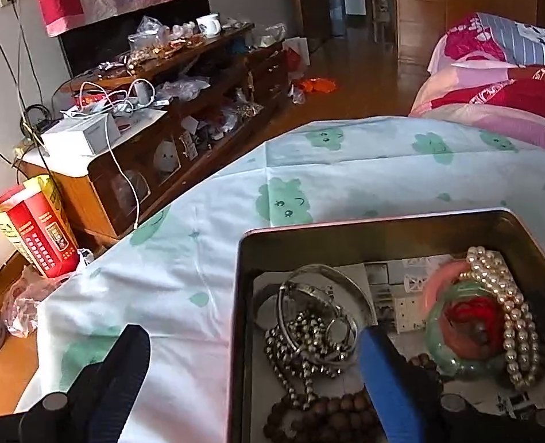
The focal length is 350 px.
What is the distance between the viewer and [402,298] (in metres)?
0.22

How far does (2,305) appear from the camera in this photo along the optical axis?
99.5 cm

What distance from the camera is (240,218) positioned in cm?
29.6

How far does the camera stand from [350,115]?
6.242 ft

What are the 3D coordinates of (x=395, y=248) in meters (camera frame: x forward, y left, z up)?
(0.240, -0.088, -0.019)

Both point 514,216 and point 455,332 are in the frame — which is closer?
point 455,332

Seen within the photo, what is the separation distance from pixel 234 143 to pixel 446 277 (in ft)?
4.78

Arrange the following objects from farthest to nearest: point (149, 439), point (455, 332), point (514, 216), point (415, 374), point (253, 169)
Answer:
point (253, 169) > point (514, 216) > point (455, 332) > point (149, 439) > point (415, 374)

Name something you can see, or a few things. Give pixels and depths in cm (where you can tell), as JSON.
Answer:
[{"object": "steel bead chain", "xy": [306, 371]}, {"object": "pearl strand", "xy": [514, 330]}, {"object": "red-and-yellow box", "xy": [36, 226], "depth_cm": 98.2}, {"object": "cluttered wooden TV cabinet", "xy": [162, 128], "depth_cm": 113.5}, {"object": "pink-rimmed metal tin", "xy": [243, 358]}, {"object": "green bangle", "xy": [449, 358]}]

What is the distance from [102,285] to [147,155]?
957mm

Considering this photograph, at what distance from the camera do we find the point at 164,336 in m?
0.21

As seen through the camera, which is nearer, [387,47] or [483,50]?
[483,50]

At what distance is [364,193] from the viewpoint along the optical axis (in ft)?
1.01

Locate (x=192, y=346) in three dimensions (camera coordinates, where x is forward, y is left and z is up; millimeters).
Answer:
(206, 49, -78)

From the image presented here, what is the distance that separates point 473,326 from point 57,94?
1474 millimetres

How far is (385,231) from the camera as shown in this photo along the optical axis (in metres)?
0.23

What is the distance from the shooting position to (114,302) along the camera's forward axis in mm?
230

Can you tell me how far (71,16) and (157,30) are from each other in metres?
0.35
